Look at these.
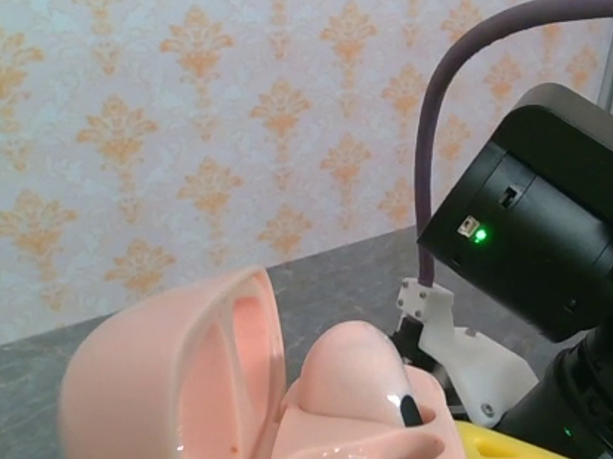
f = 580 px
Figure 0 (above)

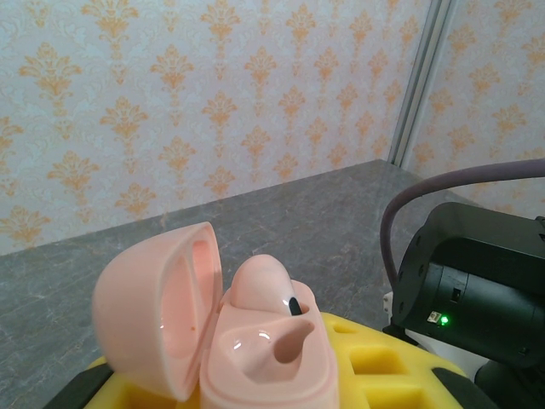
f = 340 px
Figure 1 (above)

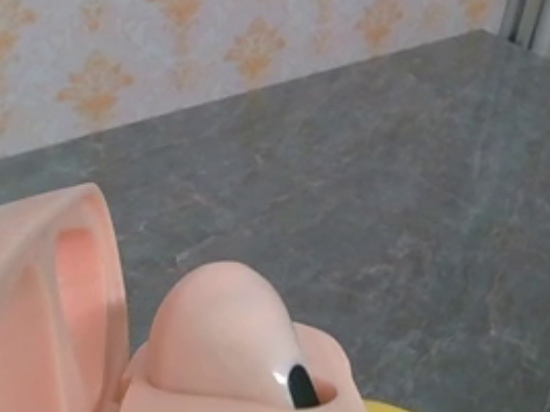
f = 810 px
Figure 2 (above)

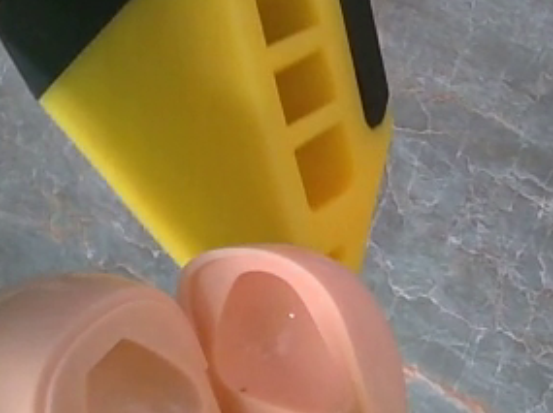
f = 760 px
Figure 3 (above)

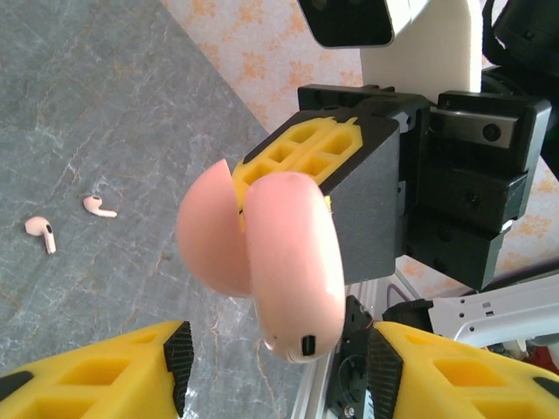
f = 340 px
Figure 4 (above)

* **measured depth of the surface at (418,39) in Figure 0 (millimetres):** 576
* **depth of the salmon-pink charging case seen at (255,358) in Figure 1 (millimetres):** 61
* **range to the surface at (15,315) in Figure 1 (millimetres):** 354
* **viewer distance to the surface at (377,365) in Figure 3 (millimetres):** 82
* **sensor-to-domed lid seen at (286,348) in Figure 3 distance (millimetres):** 84
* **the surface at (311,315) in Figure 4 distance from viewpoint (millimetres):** 73
